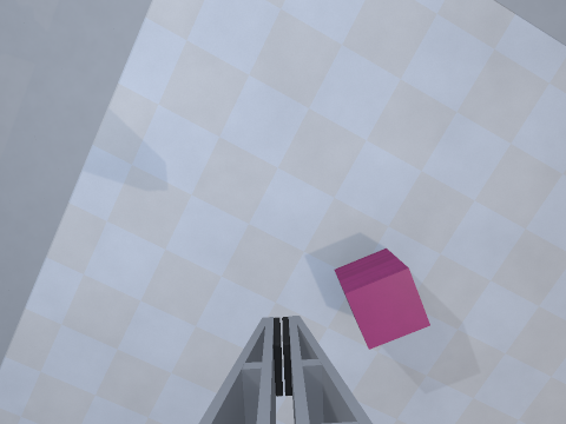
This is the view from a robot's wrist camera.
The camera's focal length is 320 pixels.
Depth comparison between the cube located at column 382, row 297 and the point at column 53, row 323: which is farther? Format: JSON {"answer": "point at column 53, row 323"}
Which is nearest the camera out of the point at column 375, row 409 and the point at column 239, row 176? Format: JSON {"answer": "point at column 239, row 176"}
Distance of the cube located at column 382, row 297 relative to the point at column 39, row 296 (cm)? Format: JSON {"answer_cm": 24.6}
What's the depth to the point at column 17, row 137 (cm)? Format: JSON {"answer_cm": 96.0}
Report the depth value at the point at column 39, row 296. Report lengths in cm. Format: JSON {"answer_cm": 23.7}
